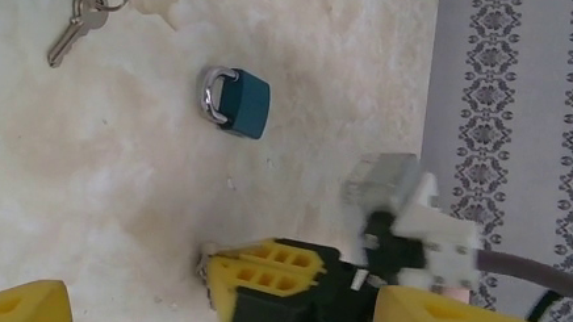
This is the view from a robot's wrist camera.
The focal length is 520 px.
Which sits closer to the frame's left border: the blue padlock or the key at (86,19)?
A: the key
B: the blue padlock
A
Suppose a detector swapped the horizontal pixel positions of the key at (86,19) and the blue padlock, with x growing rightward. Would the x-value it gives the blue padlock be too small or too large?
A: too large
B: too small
B
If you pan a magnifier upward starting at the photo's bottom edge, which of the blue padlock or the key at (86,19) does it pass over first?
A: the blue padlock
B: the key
A
